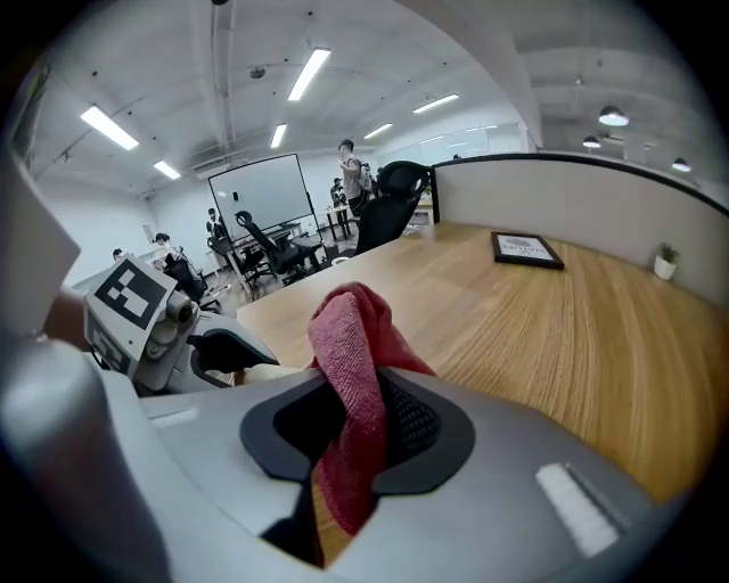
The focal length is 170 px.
Operator: Less than 39 inches between the lens and the spot at (300, 181)?
Robot: No
Operator: Less than 3.7 inches between the lens and the spot at (502, 336)?
Robot: No
Operator: Less than 6.2 inches between the lens and the spot at (395, 289)?
Robot: No
Operator: Less than 10 inches between the lens and the spot at (398, 216)?
Robot: No
Operator: Less than 400 inches between the lens and the spot at (437, 153)?
Robot: Yes
Operator: Less than 20 inches between the lens and the spot at (272, 303)?
Robot: Yes
